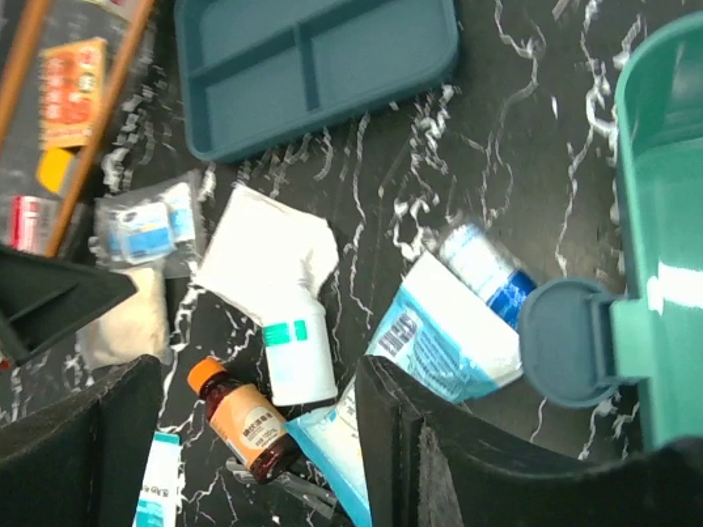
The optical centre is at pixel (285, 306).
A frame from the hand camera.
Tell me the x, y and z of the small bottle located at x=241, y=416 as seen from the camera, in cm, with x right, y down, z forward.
(-3.0, 7.7, 36.0)
